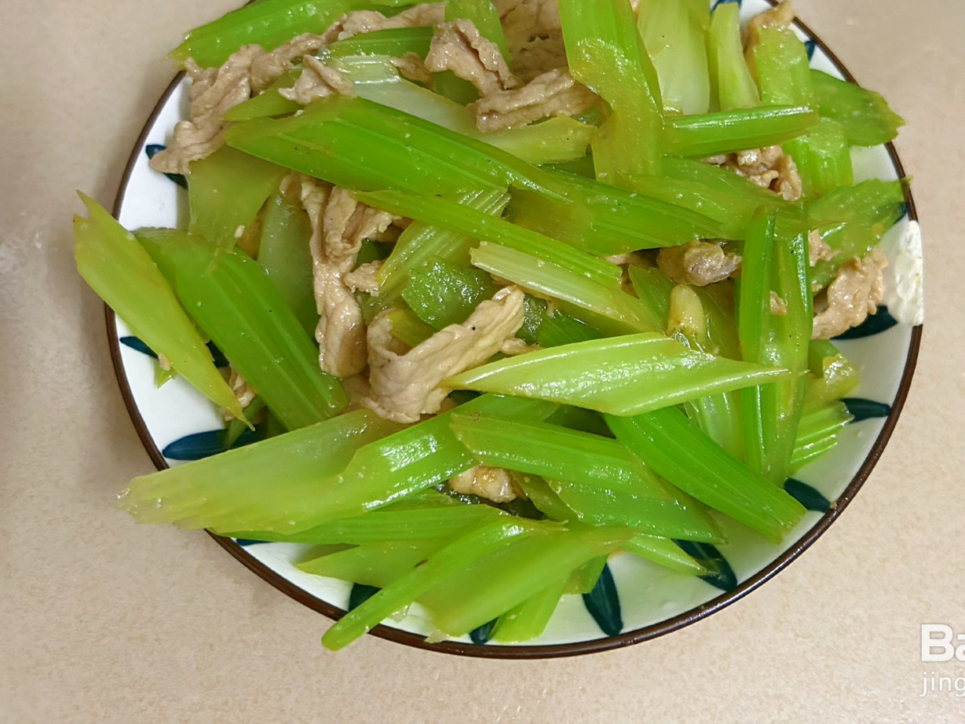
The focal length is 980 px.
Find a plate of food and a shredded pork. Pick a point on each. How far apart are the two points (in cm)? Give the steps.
Plate of food: pixel (508, 290), depth: about 24.1 cm
Shredded pork: pixel (436, 356), depth: about 23.0 cm
Difference across the image: about 2.2 cm
Depth difference = 24.1 - 23.0 = 1.1 cm
Distance = sqrt(difference across the image^2 + depth difference^2) = sqrt(2.2^2 + 1.1^2) = 2.5 cm
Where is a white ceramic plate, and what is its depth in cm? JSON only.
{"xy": [624, 580], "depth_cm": 25.4}
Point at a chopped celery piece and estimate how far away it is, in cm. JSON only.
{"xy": [616, 375], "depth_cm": 23.9}
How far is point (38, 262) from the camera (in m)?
0.318
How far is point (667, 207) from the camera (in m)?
0.248
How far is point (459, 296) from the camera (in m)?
0.248
